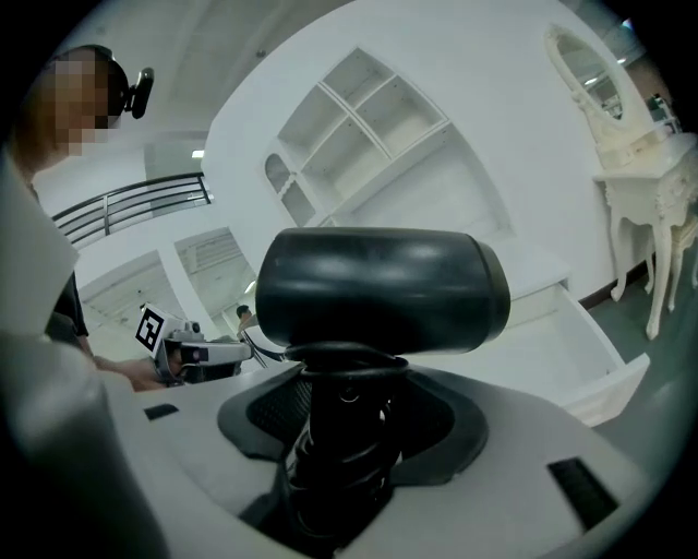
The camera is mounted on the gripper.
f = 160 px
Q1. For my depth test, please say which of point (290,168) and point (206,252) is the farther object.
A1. point (206,252)

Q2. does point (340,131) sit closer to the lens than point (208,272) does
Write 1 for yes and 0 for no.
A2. 1

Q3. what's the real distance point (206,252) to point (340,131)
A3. 277.9 centimeters

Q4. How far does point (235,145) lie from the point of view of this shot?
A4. 126.9 centimeters

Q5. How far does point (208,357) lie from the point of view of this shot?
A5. 16.8 centimeters

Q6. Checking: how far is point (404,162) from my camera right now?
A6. 63.9 centimeters

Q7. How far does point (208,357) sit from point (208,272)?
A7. 350.0 centimeters

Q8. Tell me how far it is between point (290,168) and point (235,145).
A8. 130.4 centimeters

